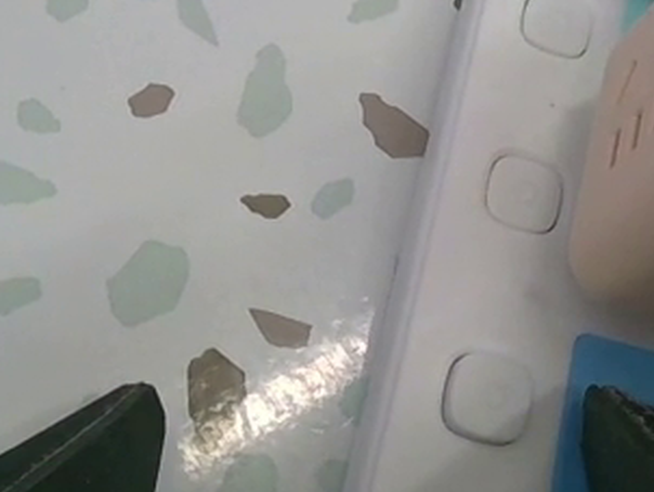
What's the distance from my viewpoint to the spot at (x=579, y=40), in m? approx. 0.17 m
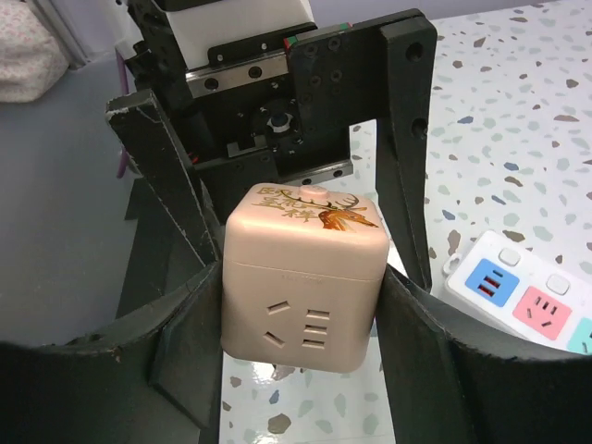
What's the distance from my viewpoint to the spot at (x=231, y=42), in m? approx. 0.15 m
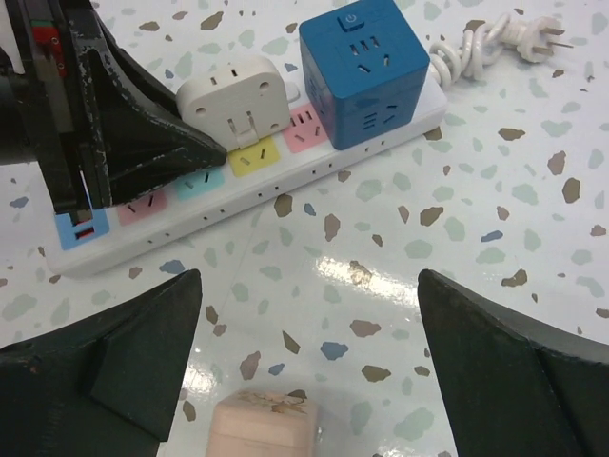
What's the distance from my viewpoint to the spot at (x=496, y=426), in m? approx. 0.09 m
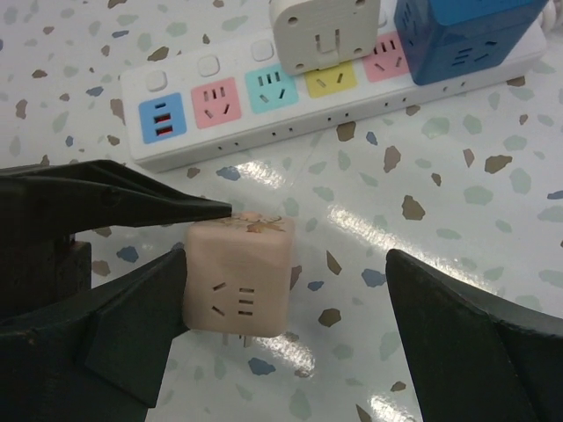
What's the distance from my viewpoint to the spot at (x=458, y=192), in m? approx. 0.25 m
